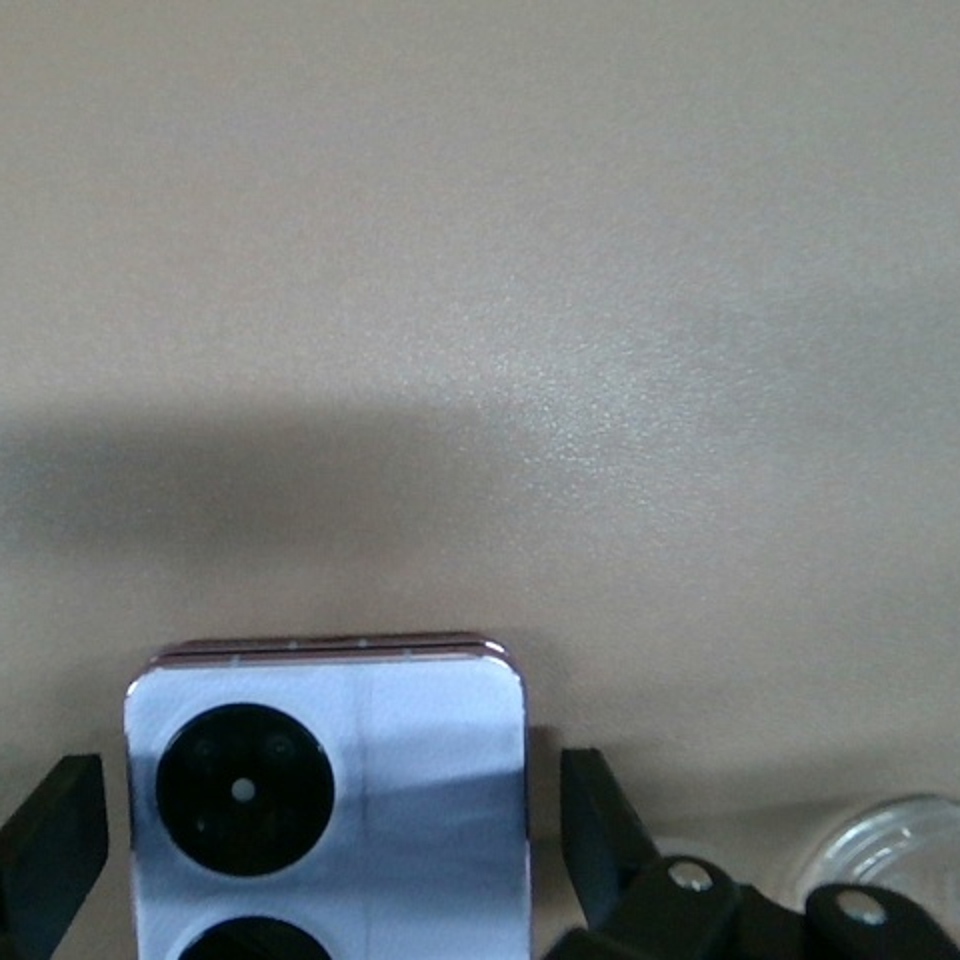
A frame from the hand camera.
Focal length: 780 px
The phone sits 0.020 meters from the gripper's fingertips.
